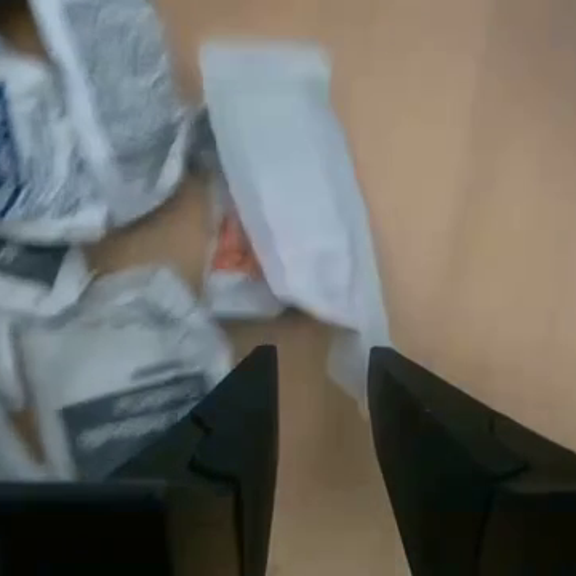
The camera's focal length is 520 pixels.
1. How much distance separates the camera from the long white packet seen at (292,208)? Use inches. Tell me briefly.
Looking through the camera, the long white packet seen at (292,208) is about 4.8 in away.
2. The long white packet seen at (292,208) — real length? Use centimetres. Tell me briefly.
The longest visible dimension of the long white packet seen at (292,208) is 9.1 cm.
